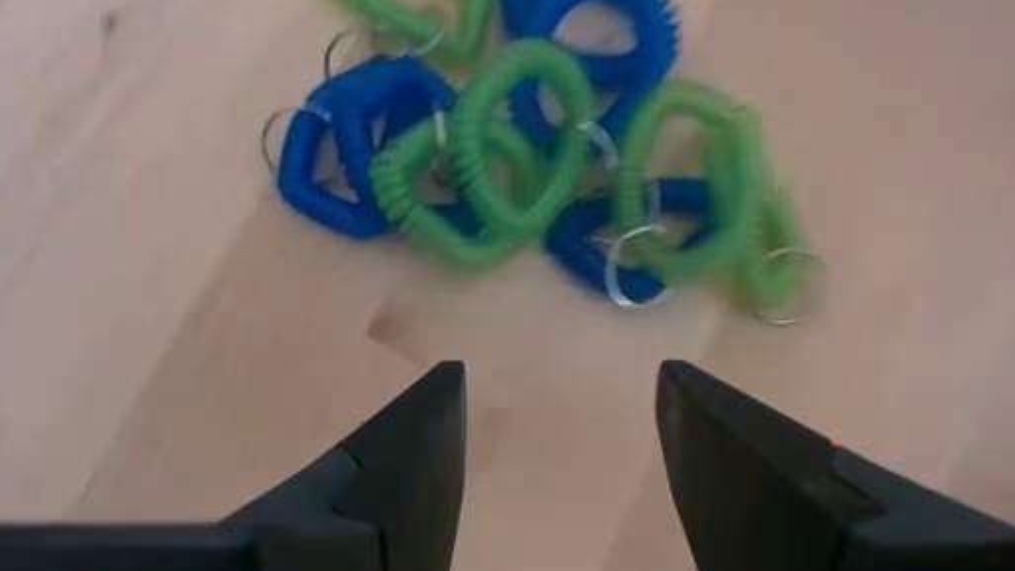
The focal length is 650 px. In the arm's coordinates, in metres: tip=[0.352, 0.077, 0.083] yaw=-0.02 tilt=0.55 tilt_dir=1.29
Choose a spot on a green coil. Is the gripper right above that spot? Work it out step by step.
Green coil: at (432, 32)
Spot straight below the gripper: (480, 400)
Offset right in the image ~ -0.017 m
Offset up in the image ~ 0.108 m
Image right, in the arm's axes = (cos(yaw), sin(yaw)) = (cos(-0.02), sin(-0.02)) = (1.000, -0.020)
Image up, in the arm's axes = (-sin(yaw), cos(yaw)) = (0.020, 1.000)
Move = offset right * image right + offset up * image up = -0.017 * (1.000, -0.020) + 0.108 * (0.020, 1.000) = (-0.015, 0.108) m
Goal = tip + move = (0.352, 0.077) + (-0.015, 0.108) = (0.337, 0.185) m
Length of the move = sqrt((-0.015)**2 + 0.108**2) = 0.109 m
Lined up (within 0.02 m)? 0.109 >= 0.02, so no
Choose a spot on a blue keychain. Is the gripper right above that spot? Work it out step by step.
Blue keychain: at (582, 259)
Spot straight below the gripper: (480, 400)
Offset right in the image ~ 0.028 m
Offset up in the image ~ 0.042 m
Image right, in the arm's axes = (cos(yaw), sin(yaw)) = (cos(-0.02), sin(-0.02)) = (1.000, -0.020)
Image up, in the arm's axes = (-sin(yaw), cos(yaw)) = (0.020, 1.000)
Move = offset right * image right + offset up * image up = 0.028 * (1.000, -0.020) + 0.042 * (0.020, 1.000) = (0.029, 0.041) m
Goal = tip + move = (0.352, 0.077) + (0.029, 0.041) = (0.381, 0.118) m
Length of the move = sqrt(0.029**2 + 0.041**2) = 0.050 m
Lined up (within 0.02 m)? 0.050 >= 0.02, so no
